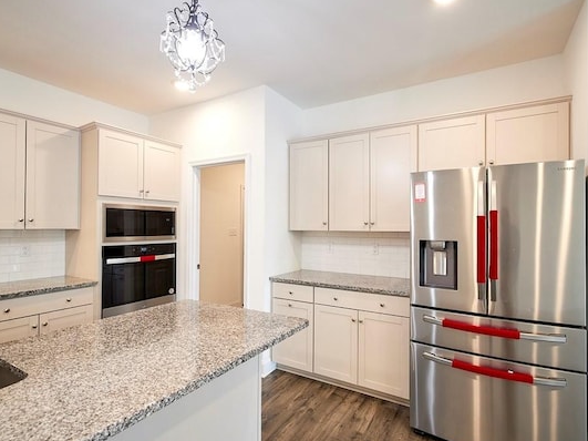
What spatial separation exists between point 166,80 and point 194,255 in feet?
5.94

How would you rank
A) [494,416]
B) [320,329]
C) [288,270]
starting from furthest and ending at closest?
[288,270]
[320,329]
[494,416]

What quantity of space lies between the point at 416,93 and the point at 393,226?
54.1 inches

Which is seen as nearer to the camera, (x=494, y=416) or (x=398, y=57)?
(x=494, y=416)

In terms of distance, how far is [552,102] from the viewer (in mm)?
2174

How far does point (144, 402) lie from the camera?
0.93 metres

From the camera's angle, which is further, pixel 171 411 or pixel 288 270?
pixel 288 270

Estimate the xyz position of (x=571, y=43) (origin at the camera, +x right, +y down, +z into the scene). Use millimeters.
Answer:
(1982, -1257, 2150)

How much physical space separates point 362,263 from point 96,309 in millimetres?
2548

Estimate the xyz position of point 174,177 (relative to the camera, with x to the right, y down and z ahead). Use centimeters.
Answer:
(-133, -48, 364)

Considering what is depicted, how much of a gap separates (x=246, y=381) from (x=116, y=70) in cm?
288

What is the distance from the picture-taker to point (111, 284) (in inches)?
119

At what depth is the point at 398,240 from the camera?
3.07m

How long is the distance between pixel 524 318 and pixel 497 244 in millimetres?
464

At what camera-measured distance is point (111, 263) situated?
304 cm

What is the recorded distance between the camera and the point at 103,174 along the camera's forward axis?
3030mm

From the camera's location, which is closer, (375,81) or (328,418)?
(328,418)

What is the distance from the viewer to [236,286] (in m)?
5.08

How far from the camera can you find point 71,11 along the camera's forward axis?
215 cm

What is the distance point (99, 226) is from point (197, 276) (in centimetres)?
113

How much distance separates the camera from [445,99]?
9.62ft

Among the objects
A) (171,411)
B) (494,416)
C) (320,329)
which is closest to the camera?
(171,411)

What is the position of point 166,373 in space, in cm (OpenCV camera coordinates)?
(-43, 52, 110)
